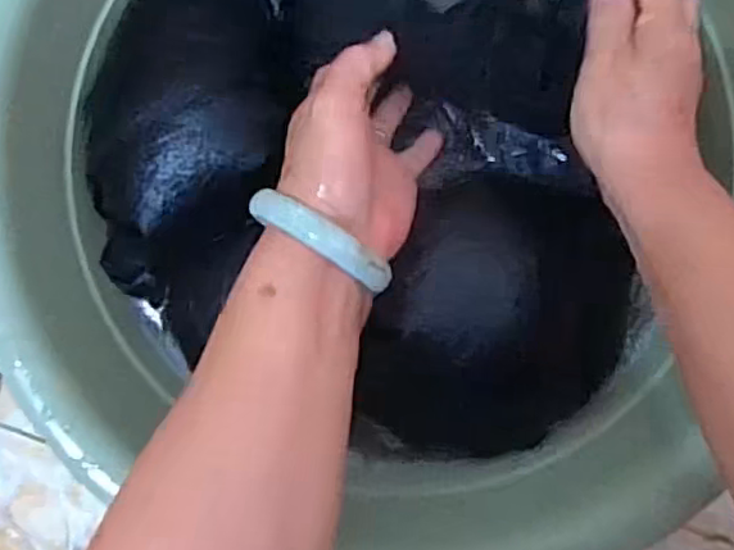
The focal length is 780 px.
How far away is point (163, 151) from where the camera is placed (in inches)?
16.31

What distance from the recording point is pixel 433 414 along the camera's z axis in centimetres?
47.9

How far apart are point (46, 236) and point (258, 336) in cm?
17.7

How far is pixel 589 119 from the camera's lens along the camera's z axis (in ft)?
1.233

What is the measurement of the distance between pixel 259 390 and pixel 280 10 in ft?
0.823

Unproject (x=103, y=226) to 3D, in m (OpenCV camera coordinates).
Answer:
(-0.160, -0.032, 0.471)

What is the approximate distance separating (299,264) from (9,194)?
0.589 feet

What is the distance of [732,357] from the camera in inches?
12.33

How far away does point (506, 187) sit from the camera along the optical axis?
18.40 inches

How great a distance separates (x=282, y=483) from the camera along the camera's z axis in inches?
11.98

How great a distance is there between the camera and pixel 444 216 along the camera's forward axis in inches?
18.56

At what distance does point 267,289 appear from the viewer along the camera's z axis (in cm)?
33.4

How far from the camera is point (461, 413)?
0.478 m

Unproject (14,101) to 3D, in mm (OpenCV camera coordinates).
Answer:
(-189, -94, 406)

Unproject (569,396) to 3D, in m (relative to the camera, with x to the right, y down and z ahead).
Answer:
(0.118, 0.068, 0.471)

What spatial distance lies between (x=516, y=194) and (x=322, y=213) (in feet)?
0.520
